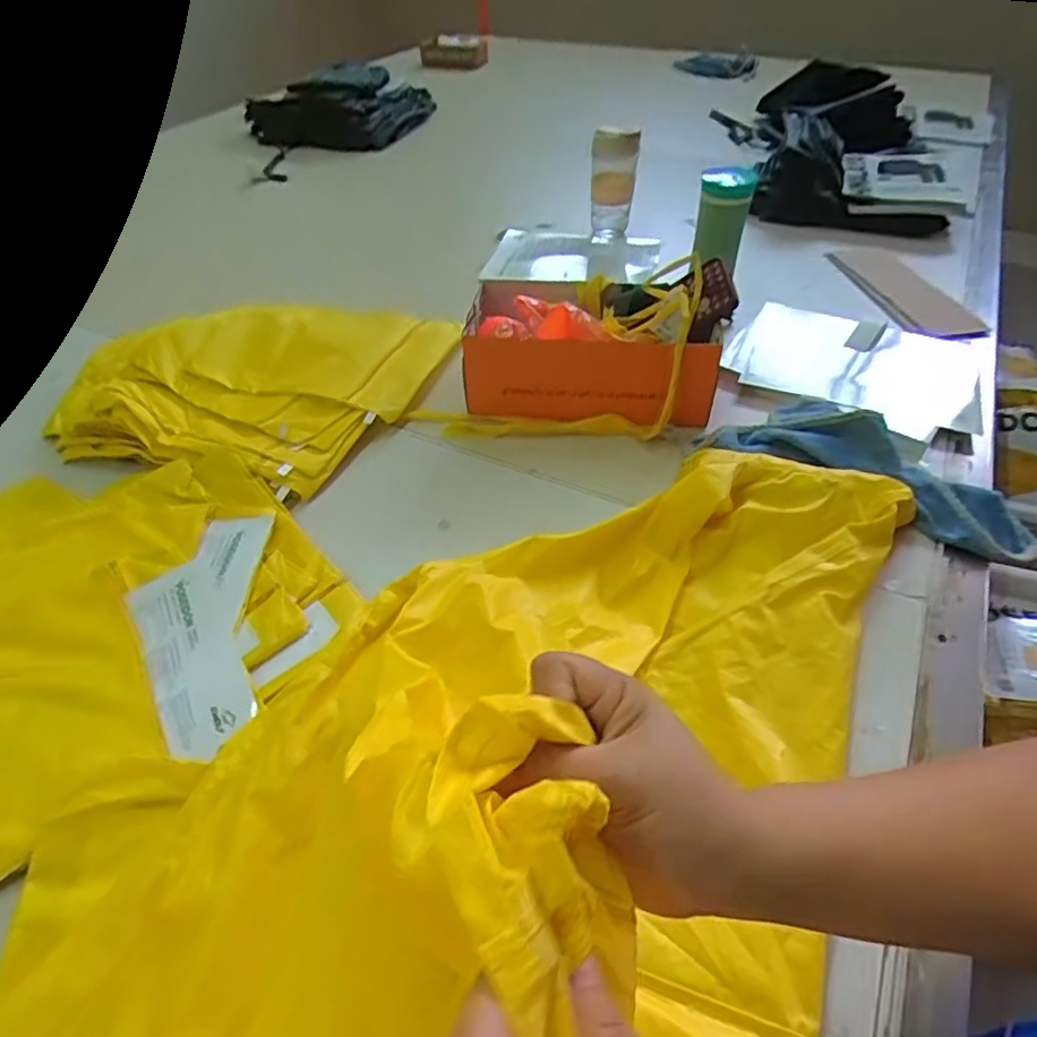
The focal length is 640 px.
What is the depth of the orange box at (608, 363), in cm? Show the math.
Endpoints: (461, 348), (719, 365)
True span ≈ 32.5 cm
Span in pixels = √((719 - 461)² + (365 - 348)²) = 259 px
Depth = focal length × true span / span in pixels = 640 × 32.5 / 259 = 80.3 cm
